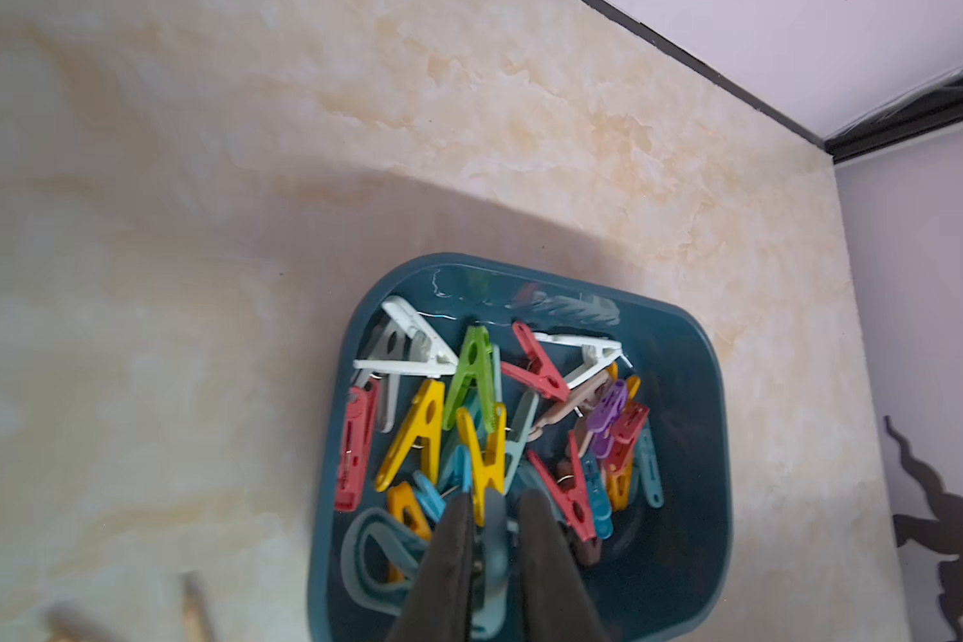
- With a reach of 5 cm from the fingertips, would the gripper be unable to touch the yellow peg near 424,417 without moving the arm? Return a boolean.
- True
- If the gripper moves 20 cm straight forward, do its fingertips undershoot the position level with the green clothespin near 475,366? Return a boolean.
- False
